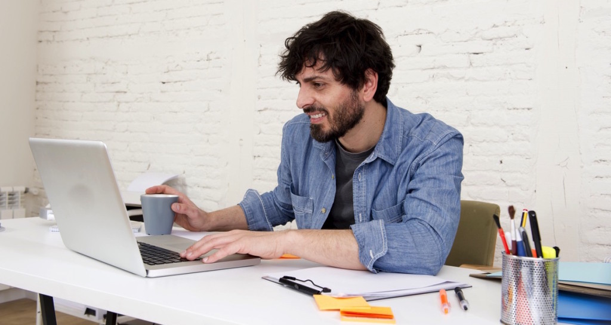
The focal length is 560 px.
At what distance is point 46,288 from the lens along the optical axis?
38.1 inches

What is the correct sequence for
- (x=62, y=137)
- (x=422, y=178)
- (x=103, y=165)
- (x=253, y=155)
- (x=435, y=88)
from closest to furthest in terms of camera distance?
(x=103, y=165) → (x=422, y=178) → (x=435, y=88) → (x=253, y=155) → (x=62, y=137)

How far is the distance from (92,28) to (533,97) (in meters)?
2.77

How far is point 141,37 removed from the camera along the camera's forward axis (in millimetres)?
3414

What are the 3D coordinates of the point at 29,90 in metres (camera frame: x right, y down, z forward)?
(-1.88, -0.49, 3.79)

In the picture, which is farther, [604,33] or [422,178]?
[604,33]

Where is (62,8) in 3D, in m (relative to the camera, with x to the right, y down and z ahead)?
(-1.64, -1.04, 3.76)

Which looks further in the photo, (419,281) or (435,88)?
(435,88)

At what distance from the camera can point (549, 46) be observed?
2.18 m

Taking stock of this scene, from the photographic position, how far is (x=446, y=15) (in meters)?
2.41

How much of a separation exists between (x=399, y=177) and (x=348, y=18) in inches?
20.3

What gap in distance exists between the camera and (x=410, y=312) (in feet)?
2.81

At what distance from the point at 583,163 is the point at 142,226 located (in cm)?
162

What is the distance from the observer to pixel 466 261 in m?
1.80

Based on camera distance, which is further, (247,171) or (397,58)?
(247,171)

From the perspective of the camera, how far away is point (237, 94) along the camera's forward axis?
305 centimetres

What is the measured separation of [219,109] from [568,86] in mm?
1782

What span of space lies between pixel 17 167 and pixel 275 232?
3136 mm

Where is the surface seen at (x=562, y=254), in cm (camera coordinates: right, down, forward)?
(100, 36, 217)

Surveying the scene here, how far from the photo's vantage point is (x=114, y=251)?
1.03 metres

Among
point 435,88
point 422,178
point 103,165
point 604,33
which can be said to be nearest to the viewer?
point 103,165

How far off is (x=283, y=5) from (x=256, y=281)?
7.05 feet

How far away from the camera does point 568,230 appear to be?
2141 millimetres
